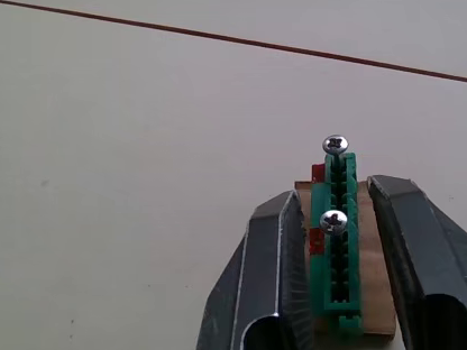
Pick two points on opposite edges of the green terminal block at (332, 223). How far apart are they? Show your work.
Real span: about 4.4 cm
Endpoints: (330, 154), (337, 334)
Span in the image = sqrt((337 - 330)^2 + (334 - 154)^2) = 180 px
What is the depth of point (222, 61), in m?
0.159
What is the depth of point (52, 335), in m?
0.107
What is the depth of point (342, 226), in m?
0.094
